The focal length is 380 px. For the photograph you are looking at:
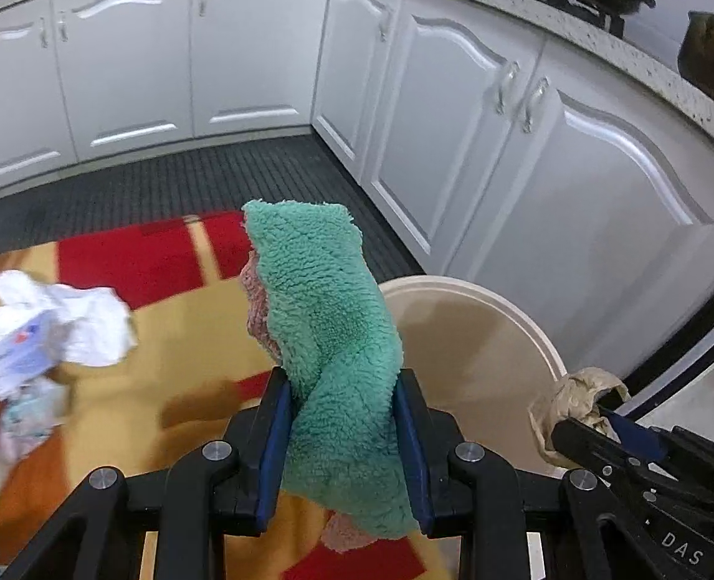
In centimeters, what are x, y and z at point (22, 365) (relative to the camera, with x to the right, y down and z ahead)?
(-19.9, 4.6, 16.1)

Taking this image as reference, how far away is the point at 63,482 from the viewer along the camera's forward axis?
15.8 centimetres

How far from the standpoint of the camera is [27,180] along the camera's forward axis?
99.1 cm

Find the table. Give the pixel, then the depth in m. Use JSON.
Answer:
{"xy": [197, 380], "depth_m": 0.226}

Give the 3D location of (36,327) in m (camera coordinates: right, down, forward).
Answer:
(-0.201, 0.024, 0.178)

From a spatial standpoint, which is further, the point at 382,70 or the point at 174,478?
the point at 382,70

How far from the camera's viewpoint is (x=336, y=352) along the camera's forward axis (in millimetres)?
110

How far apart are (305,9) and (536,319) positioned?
119.4cm

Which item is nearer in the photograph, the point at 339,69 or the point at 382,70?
the point at 382,70

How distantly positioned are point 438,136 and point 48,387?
846 millimetres

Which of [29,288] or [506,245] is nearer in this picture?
[29,288]

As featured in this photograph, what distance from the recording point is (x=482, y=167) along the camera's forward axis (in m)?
0.718

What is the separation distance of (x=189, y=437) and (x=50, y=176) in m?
1.427

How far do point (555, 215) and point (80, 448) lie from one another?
0.694m

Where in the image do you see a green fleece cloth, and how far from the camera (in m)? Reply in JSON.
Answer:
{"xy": [328, 355], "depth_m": 0.110}

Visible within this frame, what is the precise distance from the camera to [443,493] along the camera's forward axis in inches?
2.70

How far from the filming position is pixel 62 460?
16.7cm

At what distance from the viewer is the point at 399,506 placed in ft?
0.338

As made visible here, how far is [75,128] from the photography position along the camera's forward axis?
0.978m
